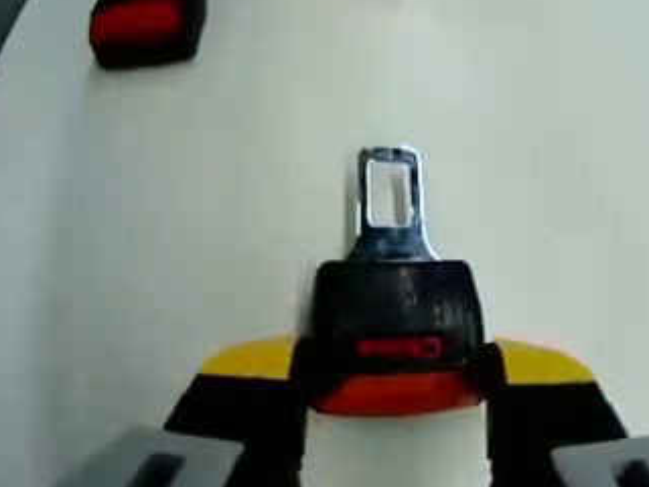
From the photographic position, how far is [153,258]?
0.149m

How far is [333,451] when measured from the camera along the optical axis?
131 millimetres

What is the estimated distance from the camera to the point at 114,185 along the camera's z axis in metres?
0.157

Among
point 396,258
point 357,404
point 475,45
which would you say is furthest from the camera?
point 475,45

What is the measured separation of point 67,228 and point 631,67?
0.936 feet

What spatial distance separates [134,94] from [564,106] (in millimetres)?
196

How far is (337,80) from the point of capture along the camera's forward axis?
0.170m

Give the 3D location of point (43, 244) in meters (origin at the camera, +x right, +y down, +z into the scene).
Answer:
(-0.116, 0.007, 0.150)

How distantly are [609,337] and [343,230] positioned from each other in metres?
0.111

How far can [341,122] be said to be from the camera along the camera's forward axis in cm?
16.4

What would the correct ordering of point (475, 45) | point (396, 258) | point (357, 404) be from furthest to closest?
1. point (475, 45)
2. point (396, 258)
3. point (357, 404)

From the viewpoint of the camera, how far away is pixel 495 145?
16.1 cm

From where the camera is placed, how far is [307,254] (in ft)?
0.491

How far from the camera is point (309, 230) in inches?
5.99

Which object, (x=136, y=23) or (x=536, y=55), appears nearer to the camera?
(x=136, y=23)

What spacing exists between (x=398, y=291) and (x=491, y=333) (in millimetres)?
45

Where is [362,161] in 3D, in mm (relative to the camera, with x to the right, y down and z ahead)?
(14, -30, 153)

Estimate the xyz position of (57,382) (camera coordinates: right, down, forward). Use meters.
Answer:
(-0.102, 0.058, 0.135)

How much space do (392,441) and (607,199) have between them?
12.9 cm

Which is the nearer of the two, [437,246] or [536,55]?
[437,246]

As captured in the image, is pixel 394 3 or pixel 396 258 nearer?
pixel 396 258

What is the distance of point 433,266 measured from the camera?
12.4 cm

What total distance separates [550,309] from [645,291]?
4.9 centimetres
